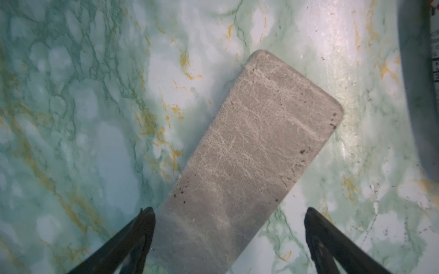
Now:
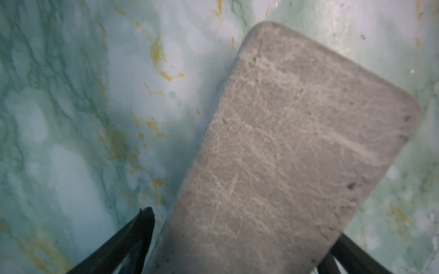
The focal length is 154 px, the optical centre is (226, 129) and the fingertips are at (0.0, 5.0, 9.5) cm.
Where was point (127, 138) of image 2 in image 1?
[156, 118]
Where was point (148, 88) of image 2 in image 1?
[175, 83]
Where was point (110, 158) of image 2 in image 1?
[142, 133]
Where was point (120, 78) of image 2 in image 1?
[156, 76]
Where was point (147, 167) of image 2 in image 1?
[169, 142]
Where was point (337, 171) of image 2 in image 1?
[294, 141]
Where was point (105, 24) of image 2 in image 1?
[150, 38]
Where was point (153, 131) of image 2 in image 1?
[176, 115]
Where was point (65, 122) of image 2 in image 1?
[112, 104]
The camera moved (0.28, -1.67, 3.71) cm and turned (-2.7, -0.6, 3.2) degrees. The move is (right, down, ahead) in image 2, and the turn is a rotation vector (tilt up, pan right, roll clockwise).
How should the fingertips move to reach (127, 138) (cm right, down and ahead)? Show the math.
In image 1: (156, 118)
Lens distortion: small
Without the rotation = (156, 118) rotated by (2.7, 0.6, -3.2) degrees = (157, 115)
Parallax in x = 157 - 127 = 30 px
Pixels from centre = 157 - 226 = -69 px
Depth = (focal length * move right - pixels from centre * move ahead) / parallax = (154 * 0.28 - (-69) * 3.71) / 30 = (43.12 - (-255.99)) / 30 = 299.11 / 30 = 10.0 cm
Right of the camera = (x - centre x) * depth / focal length = (127 - 226) * 10.0 / 154 = -6.4 cm
Down from the camera = (y - centre y) * depth / focal length = (138 - 129) * 10.0 / 154 = 0.6 cm
Offset = (right, down, depth) - fingertips = (-6.4, 0.6, 10.0) - (0.0, 5.0, 9.5) = (-6.4, -4.4, 0.5) cm
Between the fingers? no
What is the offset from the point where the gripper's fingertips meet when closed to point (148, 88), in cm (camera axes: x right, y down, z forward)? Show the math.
In image 1: (175, 83)
Lens distortion: small
Without the rotation = (175, 83) rotated by (2.7, 0.6, -3.2) degrees = (173, 78)
Parallax in x = 173 - 148 = 25 px
Pixels from centre = 173 - 226 = -53 px
Depth = (focal length * move right - pixels from centre * move ahead) / parallax = (154 * 0.28 - (-53) * 3.71) / 25 = (43.12 - (-196.63)) / 25 = 239.75 / 25 = 9.6 cm
Right of the camera ~ -4.9 cm
Down from the camera ~ -2.4 cm
Offset = (right, down, depth) - fingertips = (-4.9, -2.4, 9.6) - (0.0, 5.0, 9.5) = (-4.9, -7.4, 0.1) cm
Between the fingers? no
